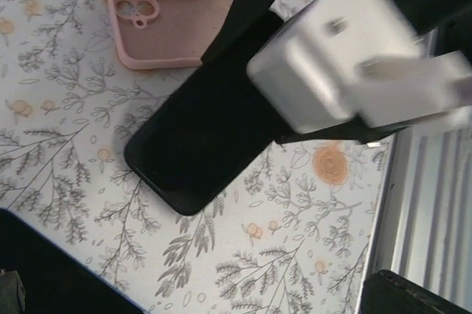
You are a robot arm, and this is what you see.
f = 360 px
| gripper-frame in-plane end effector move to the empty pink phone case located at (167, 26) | 2 cm left; 5 cm up |
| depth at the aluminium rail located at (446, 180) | 38 cm |
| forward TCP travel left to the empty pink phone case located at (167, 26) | 27 cm |
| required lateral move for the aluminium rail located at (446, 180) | Right |
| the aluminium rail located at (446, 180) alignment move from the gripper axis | 27 cm right; 11 cm down |
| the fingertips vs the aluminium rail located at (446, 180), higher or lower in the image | Lower |
